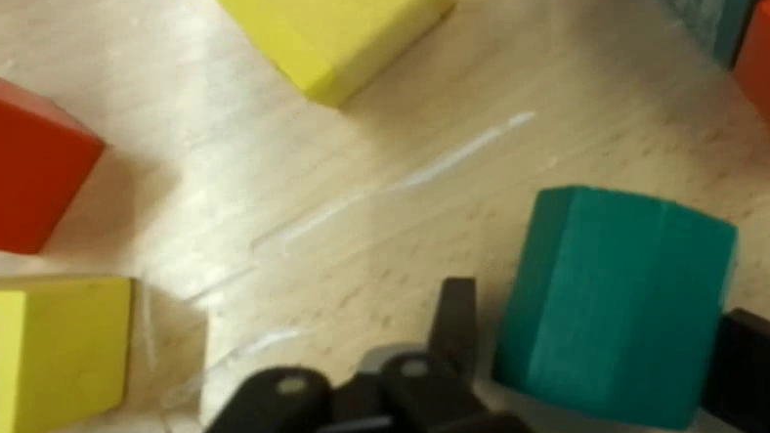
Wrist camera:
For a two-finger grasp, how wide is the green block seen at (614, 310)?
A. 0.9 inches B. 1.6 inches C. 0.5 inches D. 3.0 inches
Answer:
B.
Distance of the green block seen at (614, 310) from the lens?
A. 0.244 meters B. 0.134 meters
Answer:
B.
